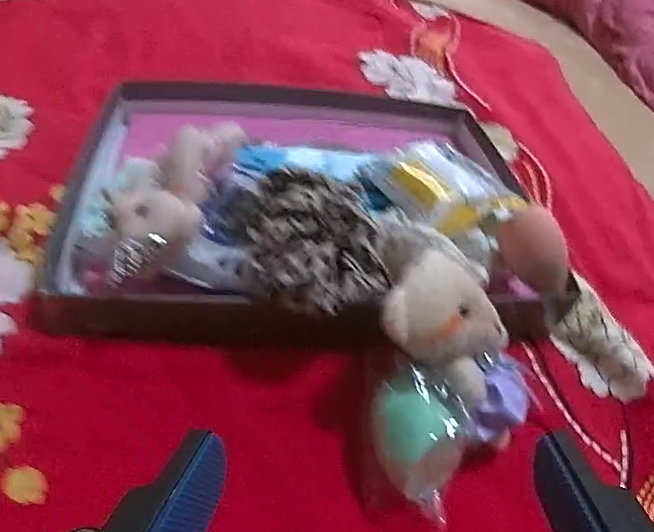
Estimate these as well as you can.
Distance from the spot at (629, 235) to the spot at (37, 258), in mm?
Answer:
463
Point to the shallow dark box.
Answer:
(260, 314)
